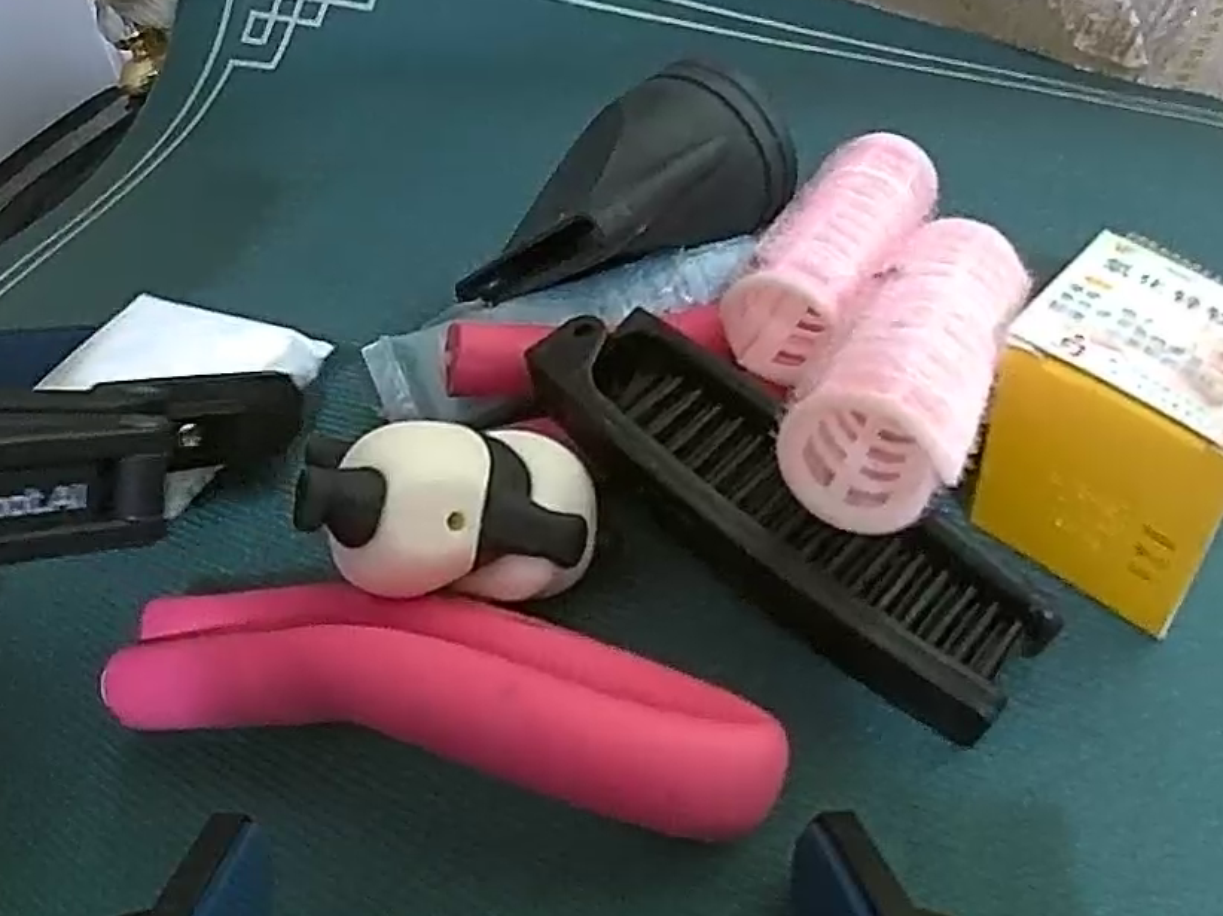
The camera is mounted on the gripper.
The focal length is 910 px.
The pink foam roller at (x=560, y=714) won't move. To reach it, does the pink hair roller at (x=883, y=426) go up or down in the image?
=> Down
Which horizontal direction in the frame leads the pink hair roller at (x=883, y=426) to the pink foam roller at (x=560, y=714)?
=> Left
For the pink hair roller at (x=883, y=426), the stationary target, which direction must the panda toy be moved horizontally in the image?
=> Right
Is the panda toy narrow enough to fit between the fingers when they open to 0.06 m? True or false?
=> True
To get the pink foam roller at (x=560, y=714) onto the panda toy, is the required image direction down or up?
=> Up
